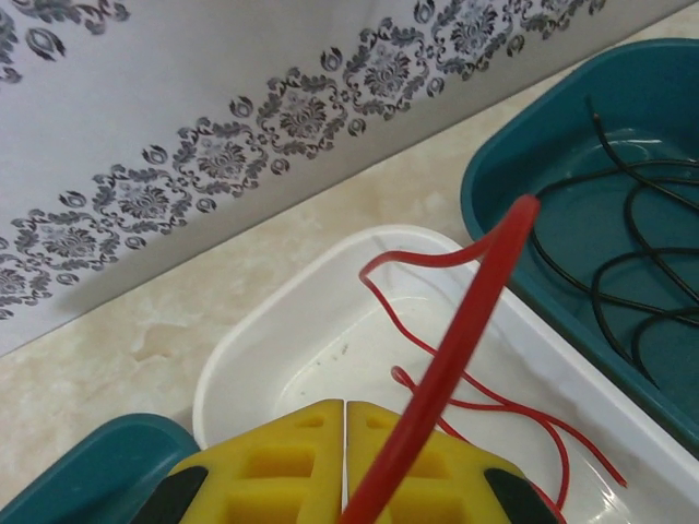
nearer item, pixel (589, 305) vs pixel (211, 274): Pixel (589, 305).
pixel (142, 99) or pixel (605, 383) in front: Pixel (605, 383).
viewer distance to pixel (354, 294): 26 cm.
estimated depth of pixel (683, 311): 22 cm.
camera-to-pixel (651, 298) distance: 23 cm.
